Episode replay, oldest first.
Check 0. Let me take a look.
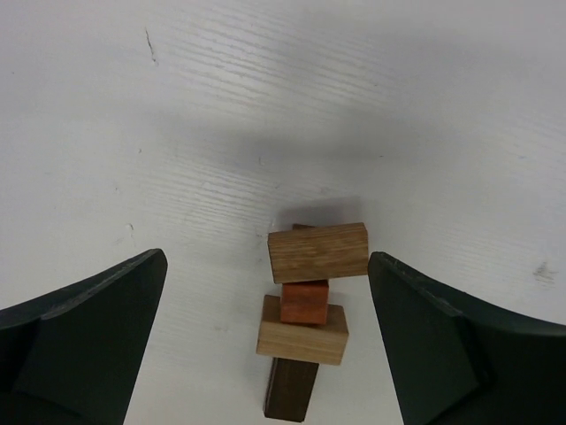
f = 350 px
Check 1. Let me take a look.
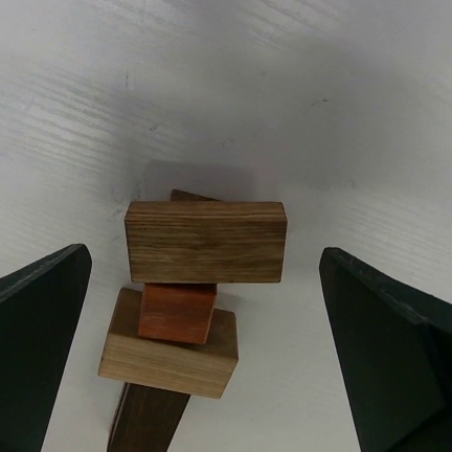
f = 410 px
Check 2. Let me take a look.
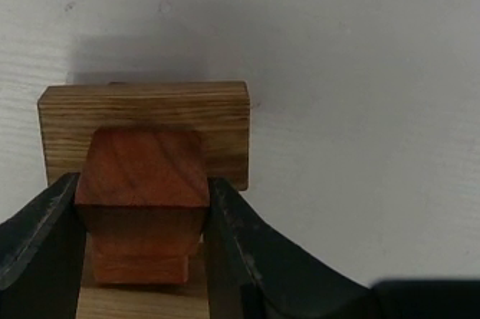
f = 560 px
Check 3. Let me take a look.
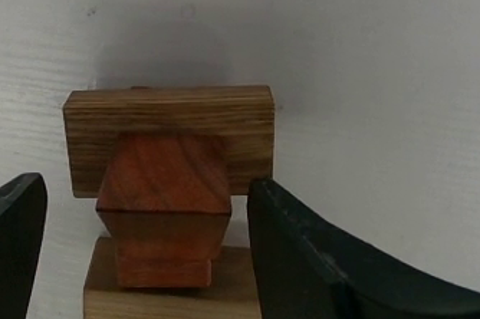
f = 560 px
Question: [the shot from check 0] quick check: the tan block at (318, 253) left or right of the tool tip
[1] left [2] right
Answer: [2] right

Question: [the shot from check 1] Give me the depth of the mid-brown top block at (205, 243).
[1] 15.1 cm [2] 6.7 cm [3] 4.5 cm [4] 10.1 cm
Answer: [1] 15.1 cm

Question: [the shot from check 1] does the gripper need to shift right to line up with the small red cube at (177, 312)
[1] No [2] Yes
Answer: [1] No

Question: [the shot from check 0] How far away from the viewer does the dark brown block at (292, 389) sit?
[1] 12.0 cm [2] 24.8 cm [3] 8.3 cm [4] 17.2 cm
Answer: [2] 24.8 cm

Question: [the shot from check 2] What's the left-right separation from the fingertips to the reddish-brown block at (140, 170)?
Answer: left: 0.1 cm

